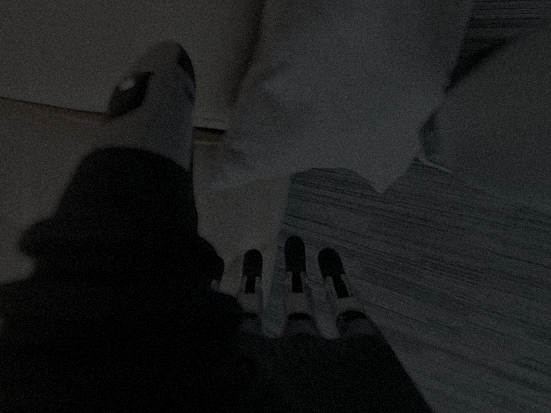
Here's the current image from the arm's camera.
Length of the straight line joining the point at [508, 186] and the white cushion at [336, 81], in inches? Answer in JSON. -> {"answer_in": 6}
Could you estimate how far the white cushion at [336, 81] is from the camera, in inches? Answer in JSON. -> {"answer_in": 9}
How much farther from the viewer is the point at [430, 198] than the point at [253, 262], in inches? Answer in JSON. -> {"answer_in": 12}
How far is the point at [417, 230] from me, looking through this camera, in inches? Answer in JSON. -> {"answer_in": 20}
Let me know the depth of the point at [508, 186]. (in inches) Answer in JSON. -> {"answer_in": 5}
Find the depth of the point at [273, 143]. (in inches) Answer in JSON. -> {"answer_in": 9}
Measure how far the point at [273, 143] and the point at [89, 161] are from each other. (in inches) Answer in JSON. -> {"answer_in": 8}
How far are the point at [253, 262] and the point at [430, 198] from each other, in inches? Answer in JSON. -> {"answer_in": 18}
